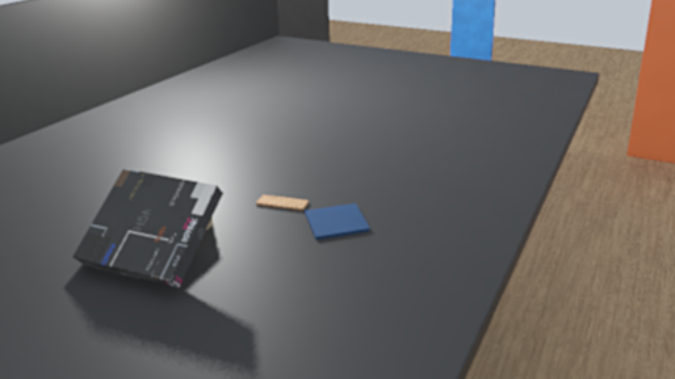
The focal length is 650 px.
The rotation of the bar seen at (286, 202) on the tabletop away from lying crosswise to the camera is 18 degrees.
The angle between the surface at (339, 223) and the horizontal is 0 degrees.
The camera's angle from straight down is 63 degrees.
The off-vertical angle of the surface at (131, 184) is 55 degrees.
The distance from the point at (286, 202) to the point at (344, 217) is 4.4 in.
